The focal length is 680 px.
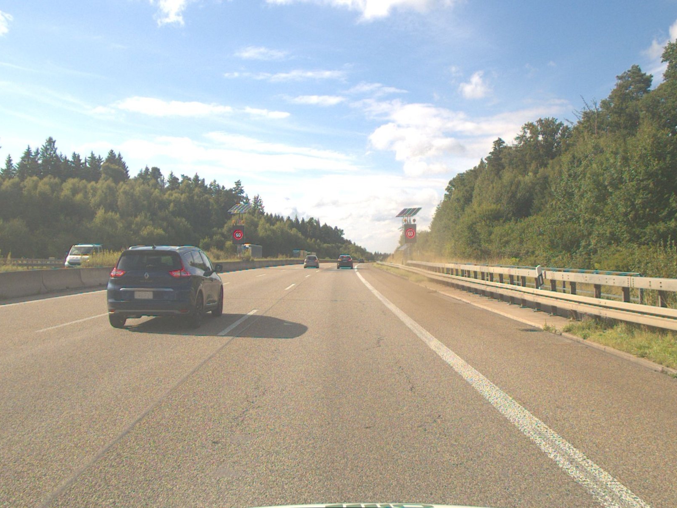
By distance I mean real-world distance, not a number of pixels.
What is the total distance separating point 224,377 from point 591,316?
27.2 ft

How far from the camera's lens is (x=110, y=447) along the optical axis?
17.7ft

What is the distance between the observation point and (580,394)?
7819 mm

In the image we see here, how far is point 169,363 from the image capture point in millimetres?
9524

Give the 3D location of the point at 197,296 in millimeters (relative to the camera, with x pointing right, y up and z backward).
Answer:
(-2835, -814, -13776)

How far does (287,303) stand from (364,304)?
2.50m

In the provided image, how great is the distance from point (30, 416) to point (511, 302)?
1665cm

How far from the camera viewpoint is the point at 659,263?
21053 millimetres

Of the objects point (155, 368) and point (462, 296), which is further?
point (462, 296)

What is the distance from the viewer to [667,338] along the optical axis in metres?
10.7

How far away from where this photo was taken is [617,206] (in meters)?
58.3

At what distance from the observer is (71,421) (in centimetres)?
629

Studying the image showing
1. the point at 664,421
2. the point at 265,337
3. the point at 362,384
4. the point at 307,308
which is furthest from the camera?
the point at 307,308

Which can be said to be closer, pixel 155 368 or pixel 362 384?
pixel 362 384

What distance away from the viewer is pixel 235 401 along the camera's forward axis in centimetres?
714

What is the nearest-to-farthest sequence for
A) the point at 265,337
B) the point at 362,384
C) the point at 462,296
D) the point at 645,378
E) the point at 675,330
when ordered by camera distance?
the point at 362,384
the point at 645,378
the point at 675,330
the point at 265,337
the point at 462,296

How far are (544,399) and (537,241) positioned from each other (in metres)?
72.5

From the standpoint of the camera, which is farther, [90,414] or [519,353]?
[519,353]

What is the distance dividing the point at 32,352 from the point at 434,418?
23.1 ft

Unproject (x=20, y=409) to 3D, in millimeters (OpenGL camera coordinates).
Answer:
(-3128, -1457, -6741)

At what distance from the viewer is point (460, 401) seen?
740 centimetres

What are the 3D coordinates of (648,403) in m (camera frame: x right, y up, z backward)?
(3.38, -1.55, -7.45)

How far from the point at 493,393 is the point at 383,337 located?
18.1ft
